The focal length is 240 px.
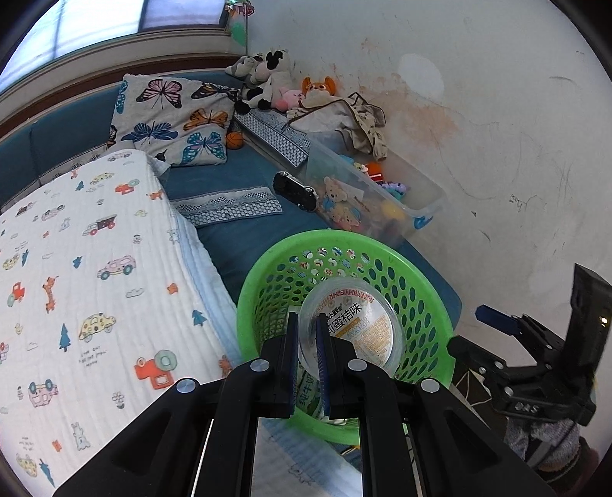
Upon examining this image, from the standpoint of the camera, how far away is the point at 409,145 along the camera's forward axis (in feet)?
2.436

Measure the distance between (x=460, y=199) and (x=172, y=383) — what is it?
2.844 ft

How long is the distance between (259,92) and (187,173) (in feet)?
1.732

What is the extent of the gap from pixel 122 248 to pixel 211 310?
0.141m

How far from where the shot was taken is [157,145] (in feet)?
2.514

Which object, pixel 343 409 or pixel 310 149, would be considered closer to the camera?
pixel 343 409

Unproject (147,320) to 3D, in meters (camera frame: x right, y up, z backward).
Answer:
(-0.150, -0.066, -0.181)

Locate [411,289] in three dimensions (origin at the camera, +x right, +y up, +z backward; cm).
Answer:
(15.6, -5.9, -32.3)

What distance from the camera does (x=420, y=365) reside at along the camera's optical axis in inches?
10.70

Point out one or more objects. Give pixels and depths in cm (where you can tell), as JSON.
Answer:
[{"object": "orange label", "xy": [353, 324], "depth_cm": 12.7}, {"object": "green basket", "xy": [266, 276], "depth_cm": 25.9}, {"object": "car-print blanket", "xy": [92, 268]}]

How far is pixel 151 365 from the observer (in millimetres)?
156

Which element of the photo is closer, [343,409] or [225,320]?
[343,409]

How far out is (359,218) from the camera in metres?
0.689

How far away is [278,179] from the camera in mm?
815

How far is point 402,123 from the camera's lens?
72.7 centimetres

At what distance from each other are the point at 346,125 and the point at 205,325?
83.5cm

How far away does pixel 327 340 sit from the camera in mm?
92

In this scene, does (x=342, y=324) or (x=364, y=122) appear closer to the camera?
(x=342, y=324)
